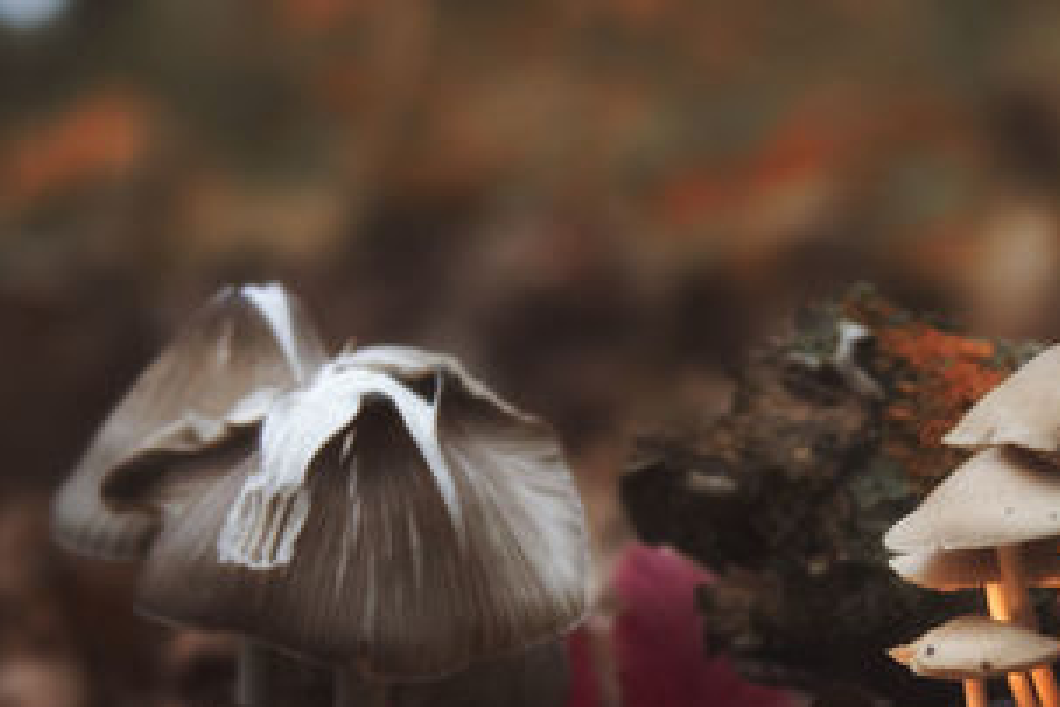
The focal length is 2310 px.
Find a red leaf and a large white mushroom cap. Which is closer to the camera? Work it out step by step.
Red leaf: at (655, 691), depth ≈ 33.7 cm
Large white mushroom cap: at (372, 523), depth ≈ 29.3 cm
Comparison: 29.3 < 33.7
Answer: large white mushroom cap
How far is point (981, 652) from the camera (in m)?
0.253
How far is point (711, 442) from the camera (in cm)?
32.4
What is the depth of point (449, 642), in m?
0.294
